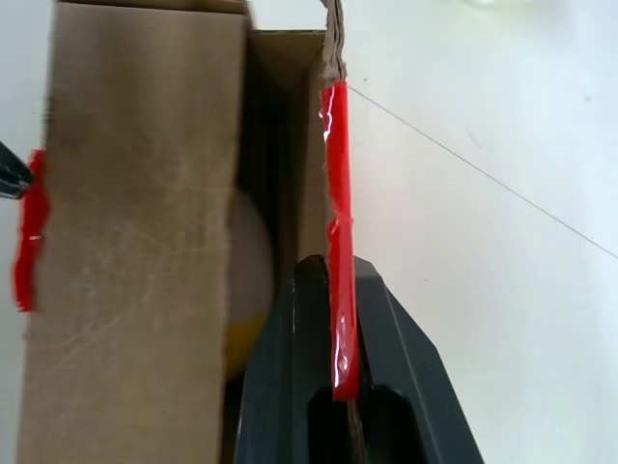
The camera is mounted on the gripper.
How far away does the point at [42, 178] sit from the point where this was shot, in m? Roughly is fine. It's roughly 0.10 metres from the lens.
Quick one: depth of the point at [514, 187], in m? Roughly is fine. Somewhere near 0.28 metres.
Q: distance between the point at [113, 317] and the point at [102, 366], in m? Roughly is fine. My estimate is 0.01 metres.
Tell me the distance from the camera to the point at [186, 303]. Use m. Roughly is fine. It's roughly 0.09 metres from the lens.
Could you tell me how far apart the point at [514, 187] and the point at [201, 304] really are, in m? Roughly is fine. Best guess: 0.27 metres.
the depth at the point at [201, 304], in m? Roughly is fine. 0.10 metres or so.
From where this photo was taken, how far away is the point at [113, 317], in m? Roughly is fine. It's about 0.09 metres away.
